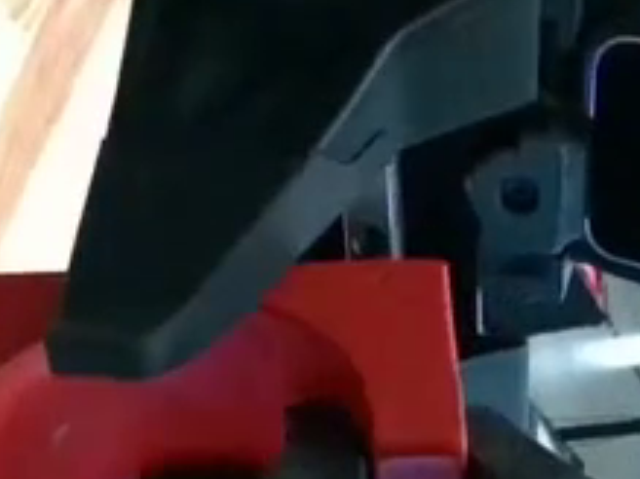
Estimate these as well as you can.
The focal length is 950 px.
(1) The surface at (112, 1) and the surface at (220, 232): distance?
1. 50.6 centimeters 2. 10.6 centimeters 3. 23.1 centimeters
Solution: 1
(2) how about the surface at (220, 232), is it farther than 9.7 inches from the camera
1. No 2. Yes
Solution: 1
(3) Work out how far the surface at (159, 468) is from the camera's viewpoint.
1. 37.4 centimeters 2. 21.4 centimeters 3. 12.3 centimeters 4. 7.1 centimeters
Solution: 3
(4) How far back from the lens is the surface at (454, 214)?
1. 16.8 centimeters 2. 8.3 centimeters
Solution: 1
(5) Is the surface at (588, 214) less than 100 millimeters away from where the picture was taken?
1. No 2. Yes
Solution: 1
